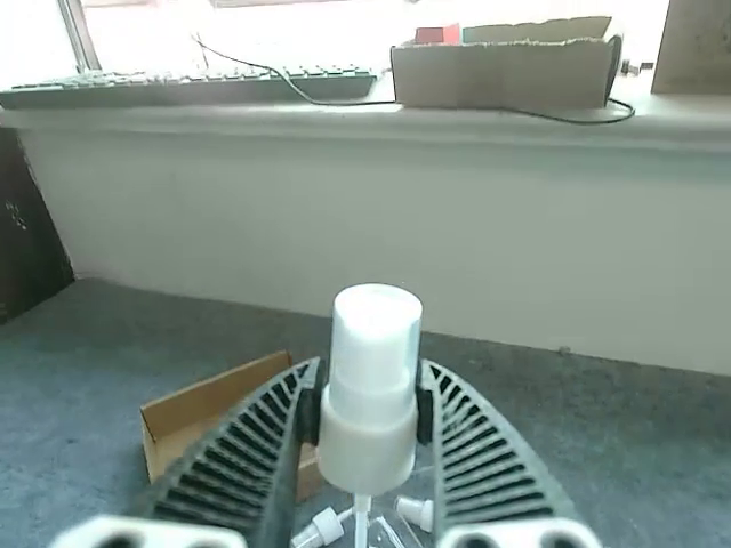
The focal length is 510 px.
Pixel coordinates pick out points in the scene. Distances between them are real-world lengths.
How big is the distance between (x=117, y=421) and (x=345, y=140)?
0.374m

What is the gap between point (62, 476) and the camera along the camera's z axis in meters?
0.476

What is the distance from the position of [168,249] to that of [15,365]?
8.94 inches

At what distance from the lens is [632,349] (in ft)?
1.777

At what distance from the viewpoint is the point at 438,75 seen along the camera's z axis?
1.431 ft

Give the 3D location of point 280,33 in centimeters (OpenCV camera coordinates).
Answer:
(-13.9, -34.1, 72.9)

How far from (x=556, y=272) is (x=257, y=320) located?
0.372 m

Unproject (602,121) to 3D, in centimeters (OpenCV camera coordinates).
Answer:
(16.8, -11.5, 38.9)

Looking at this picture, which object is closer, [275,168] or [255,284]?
[275,168]

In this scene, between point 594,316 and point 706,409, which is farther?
point 594,316

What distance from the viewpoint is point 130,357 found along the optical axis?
62.0 centimetres

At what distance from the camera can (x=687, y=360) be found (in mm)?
526

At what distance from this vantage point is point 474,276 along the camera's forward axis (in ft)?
1.855

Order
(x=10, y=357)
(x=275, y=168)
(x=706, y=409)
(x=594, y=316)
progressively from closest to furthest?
1. (x=706, y=409)
2. (x=594, y=316)
3. (x=275, y=168)
4. (x=10, y=357)

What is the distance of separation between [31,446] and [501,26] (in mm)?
618

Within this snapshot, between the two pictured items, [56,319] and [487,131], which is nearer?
[487,131]

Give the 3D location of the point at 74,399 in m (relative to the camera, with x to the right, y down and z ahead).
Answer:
(-0.333, 0.136, 0.566)

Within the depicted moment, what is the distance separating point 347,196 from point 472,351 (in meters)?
0.222

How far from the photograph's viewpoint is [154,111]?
22.33 inches

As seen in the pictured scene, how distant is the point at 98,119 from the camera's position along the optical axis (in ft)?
1.967

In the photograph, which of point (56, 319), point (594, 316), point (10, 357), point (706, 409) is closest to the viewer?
point (706, 409)

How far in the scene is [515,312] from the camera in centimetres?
56.9

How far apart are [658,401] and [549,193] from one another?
0.736 ft
